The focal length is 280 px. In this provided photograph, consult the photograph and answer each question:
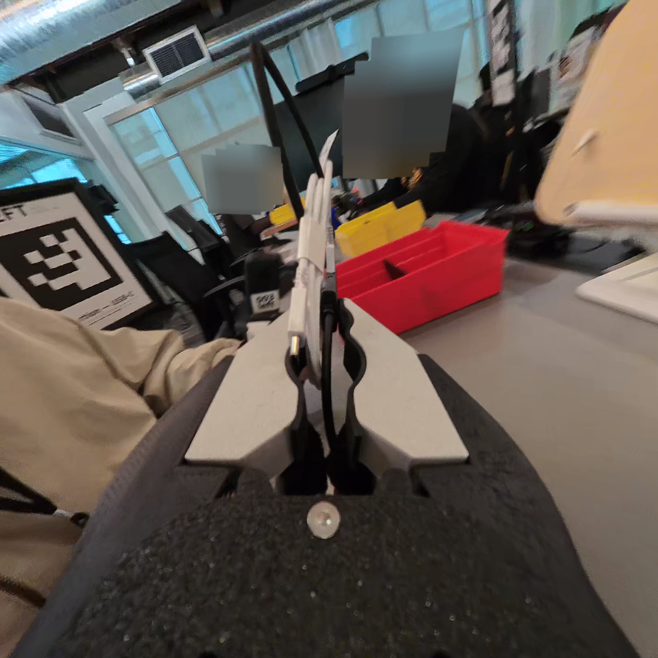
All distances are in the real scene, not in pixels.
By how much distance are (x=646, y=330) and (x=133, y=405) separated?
0.659 metres

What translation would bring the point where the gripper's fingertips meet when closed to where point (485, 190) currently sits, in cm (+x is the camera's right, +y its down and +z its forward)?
(69.6, -59.8, 107.2)

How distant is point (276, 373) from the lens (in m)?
0.087

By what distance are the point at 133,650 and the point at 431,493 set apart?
0.052m

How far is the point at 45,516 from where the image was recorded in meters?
0.258

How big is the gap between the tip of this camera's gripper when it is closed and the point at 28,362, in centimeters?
38.7

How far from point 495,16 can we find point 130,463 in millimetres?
1239

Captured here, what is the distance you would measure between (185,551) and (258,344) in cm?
6.3

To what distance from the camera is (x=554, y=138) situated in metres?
2.189

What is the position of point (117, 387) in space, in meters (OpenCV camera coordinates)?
(-0.311, 0.086, 0.407)

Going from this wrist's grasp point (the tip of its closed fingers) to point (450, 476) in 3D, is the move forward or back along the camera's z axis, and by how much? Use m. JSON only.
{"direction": "back", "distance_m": 0.092}

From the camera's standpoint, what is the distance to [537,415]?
0.912ft

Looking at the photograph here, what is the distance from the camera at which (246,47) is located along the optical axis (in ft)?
11.909

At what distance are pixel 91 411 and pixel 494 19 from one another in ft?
4.238

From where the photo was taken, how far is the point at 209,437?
0.068m

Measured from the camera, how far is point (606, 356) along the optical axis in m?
0.304

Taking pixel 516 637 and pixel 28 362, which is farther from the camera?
pixel 28 362

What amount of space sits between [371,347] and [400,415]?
30 millimetres

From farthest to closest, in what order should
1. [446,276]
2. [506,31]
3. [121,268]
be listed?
[506,31] > [121,268] > [446,276]

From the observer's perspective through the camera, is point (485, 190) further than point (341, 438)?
Yes

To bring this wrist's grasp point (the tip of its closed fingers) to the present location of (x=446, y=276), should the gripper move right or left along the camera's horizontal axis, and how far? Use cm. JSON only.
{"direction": "right", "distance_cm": 18.8}

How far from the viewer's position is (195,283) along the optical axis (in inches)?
55.93

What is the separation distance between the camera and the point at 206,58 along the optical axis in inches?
134.70

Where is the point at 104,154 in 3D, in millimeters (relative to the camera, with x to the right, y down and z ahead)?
(-3385, -2622, 4154)

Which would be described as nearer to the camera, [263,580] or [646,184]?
[263,580]

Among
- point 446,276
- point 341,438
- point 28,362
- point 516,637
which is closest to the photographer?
point 516,637

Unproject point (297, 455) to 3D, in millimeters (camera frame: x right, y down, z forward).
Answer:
(-9, 36, 79)
